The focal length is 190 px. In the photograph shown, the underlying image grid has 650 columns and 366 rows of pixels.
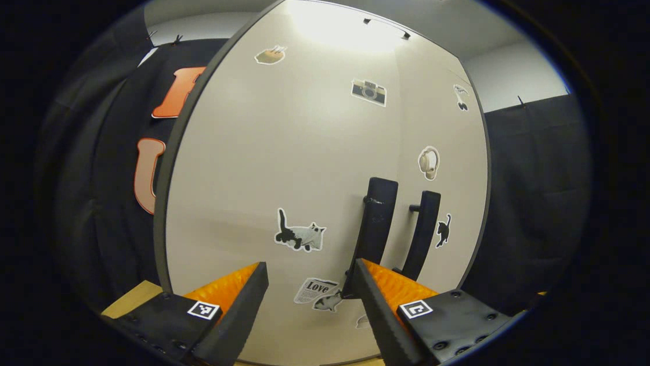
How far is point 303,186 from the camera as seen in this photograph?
7.35 inches

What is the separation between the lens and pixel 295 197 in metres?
0.184

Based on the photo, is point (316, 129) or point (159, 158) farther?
point (159, 158)

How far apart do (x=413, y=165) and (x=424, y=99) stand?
137mm

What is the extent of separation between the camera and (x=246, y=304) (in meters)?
0.081

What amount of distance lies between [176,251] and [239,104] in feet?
0.676

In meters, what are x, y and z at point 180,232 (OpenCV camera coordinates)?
(-0.156, 0.064, 0.152)

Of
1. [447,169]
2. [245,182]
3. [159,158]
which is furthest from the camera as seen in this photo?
[159,158]

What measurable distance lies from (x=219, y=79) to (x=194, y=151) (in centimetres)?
10.9

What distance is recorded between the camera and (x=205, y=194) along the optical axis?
0.531ft

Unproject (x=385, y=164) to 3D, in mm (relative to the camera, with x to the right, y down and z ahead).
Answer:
(72, -24, 211)

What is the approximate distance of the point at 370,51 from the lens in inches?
8.95

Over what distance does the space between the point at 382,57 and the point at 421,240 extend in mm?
310

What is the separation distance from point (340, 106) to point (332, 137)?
0.049 meters

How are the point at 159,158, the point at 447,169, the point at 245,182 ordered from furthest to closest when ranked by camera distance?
the point at 159,158
the point at 447,169
the point at 245,182

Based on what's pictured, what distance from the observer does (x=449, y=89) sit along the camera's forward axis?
269mm

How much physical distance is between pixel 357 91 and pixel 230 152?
0.577 feet

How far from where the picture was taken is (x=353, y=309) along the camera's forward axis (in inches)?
7.62

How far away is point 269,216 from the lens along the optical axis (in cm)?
17.7

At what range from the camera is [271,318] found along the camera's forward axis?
0.551ft

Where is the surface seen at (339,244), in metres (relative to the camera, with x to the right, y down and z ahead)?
(0.017, 0.077, 0.193)

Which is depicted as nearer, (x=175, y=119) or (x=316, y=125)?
(x=316, y=125)
